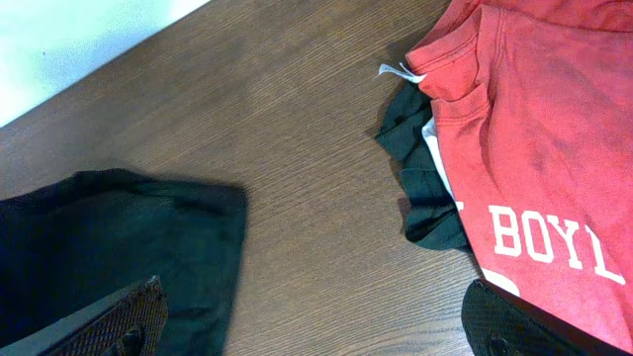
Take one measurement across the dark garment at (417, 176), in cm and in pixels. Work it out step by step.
Real size ≈ 14.8 cm
Edge pixels: (396, 95), (437, 249)
Apparent size = √((437 - 396)² + (249 - 95)²) = 159 px
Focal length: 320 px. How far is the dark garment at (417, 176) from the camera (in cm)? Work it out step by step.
Depth = focal length × real size / apparent size = 320 × 14.8 / 159 = 29.8 cm
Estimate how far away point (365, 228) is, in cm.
31.0
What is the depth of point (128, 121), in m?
0.37
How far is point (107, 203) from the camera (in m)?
0.36
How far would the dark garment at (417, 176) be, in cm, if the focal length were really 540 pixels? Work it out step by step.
Depth = focal length × real size / apparent size = 540 × 14.8 / 159 = 50.3 cm
